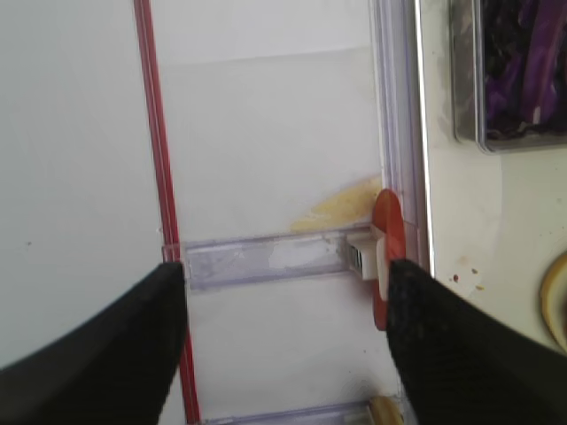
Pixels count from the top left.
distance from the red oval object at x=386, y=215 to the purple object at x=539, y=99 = 12.5 centimetres
